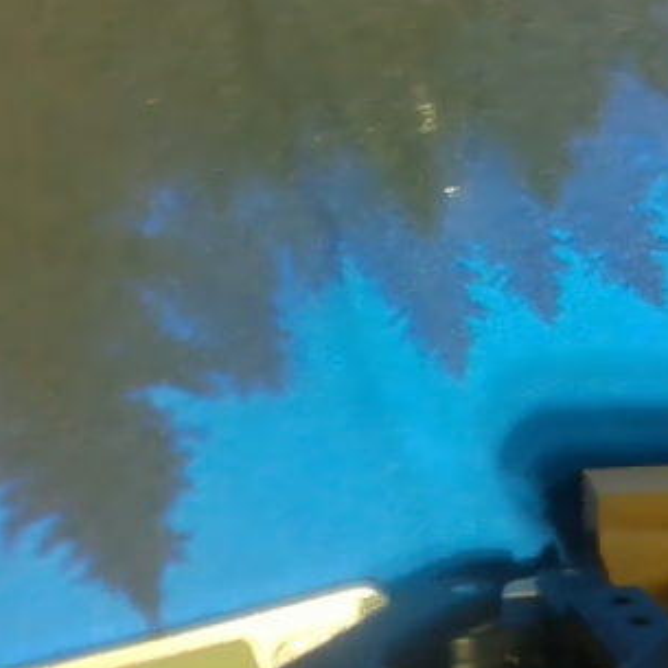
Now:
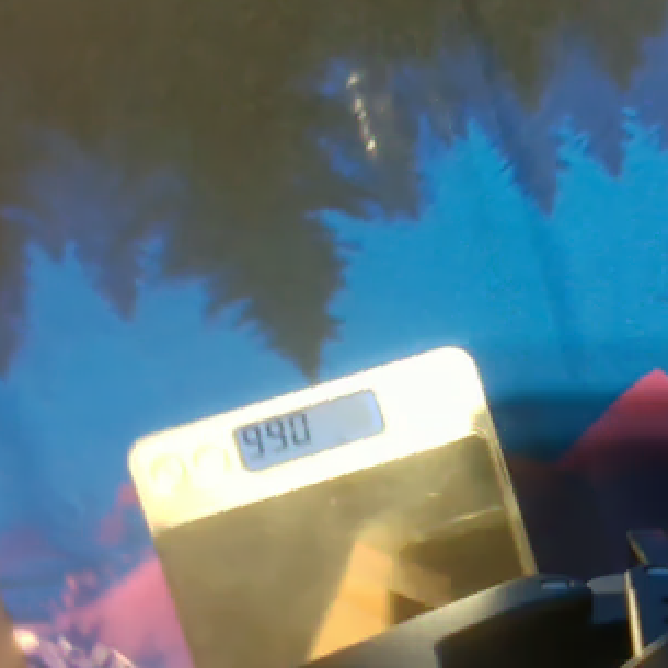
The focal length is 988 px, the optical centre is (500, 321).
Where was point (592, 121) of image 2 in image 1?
[511, 249]
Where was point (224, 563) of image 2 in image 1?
out of view
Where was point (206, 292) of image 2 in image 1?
[4, 507]
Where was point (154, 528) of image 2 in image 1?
out of view
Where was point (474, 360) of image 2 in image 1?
[367, 579]
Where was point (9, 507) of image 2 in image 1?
out of view
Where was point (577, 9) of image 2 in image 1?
[481, 104]
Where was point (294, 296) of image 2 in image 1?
[122, 505]
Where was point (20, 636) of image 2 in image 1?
out of view
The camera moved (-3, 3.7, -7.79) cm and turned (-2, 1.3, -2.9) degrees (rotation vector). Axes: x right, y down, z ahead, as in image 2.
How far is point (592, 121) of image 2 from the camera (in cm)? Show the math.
Same point in image 1: (511, 249)
Lens distortion: small
With the camera's turn undone = (511, 249) rotated by (2, -1.3, 2.9) degrees = (493, 214)
Shift in x = 493 - 592 = -99 px
Pixels from centre = 493 - 500 = -7 px
Depth = (focal length · move right - pixels from centre · move ahead) / shift = (988 · (-3) - (-7) · (-7.79)) / (-99) = (-2964 - 54.53) / (-99) = -3018.53 / (-99) = 30.5 cm
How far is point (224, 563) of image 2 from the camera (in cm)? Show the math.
Same point in image 1: out of view, so can't triangulate
Depth by eye ≈ 29.8 cm
